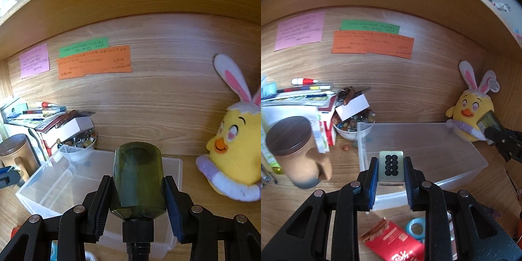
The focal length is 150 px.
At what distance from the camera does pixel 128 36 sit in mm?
288

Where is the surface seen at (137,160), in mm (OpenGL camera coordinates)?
(5, -21, -109)

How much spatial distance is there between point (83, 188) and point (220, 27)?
1.482 ft

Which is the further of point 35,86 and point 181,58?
point 35,86

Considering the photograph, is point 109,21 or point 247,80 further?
point 109,21

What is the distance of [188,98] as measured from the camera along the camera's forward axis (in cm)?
31.7

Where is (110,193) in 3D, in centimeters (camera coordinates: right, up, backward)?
(-1.4, -4.4, -10.0)

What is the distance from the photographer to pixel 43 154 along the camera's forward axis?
35.5 centimetres

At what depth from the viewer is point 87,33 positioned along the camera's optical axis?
0.995ft

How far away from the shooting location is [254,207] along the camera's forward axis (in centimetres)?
19.8

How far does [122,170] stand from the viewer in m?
0.107

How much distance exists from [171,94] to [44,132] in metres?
0.309

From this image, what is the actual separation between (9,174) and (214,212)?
33.6 cm

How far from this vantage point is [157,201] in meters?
0.091

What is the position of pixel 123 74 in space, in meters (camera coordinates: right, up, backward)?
(-0.018, 0.128, -0.334)

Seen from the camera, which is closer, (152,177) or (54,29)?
(152,177)

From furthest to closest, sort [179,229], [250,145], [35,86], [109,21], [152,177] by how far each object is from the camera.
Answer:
[35,86]
[109,21]
[250,145]
[152,177]
[179,229]

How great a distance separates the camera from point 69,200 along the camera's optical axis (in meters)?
0.275

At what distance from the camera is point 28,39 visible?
0.273 m

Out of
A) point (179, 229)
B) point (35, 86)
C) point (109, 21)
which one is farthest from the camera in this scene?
point (35, 86)

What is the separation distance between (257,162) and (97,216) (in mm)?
231

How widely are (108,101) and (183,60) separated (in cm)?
20.1

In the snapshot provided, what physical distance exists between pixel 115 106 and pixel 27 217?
1.088 ft
